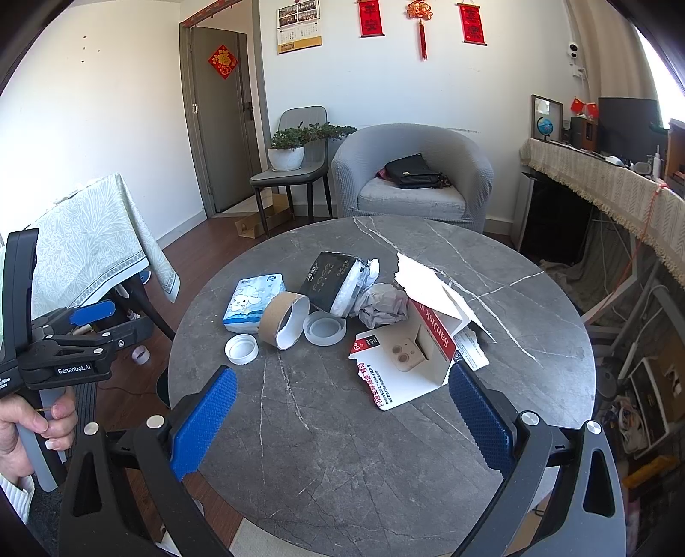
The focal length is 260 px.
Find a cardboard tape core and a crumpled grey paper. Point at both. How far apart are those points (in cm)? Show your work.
Cardboard tape core: pixel (282, 319), depth ≈ 21.2 cm
Crumpled grey paper: pixel (381, 306), depth ≈ 22.0 cm
Offset in the image plane ≈ 8.3 cm
Depth offset = 22.0 - 21.2 = 0.8 cm
Straight-line distance = √(offset in the image plane² + depth offset²) = √(8.3² + 0.8²) = 8.3 cm
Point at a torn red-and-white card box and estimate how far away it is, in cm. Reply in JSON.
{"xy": [410, 355], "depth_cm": 21.0}
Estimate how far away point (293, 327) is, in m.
0.238
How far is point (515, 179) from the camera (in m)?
1.311
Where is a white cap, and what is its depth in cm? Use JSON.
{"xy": [240, 349], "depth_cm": 23.1}
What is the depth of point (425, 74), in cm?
111.6
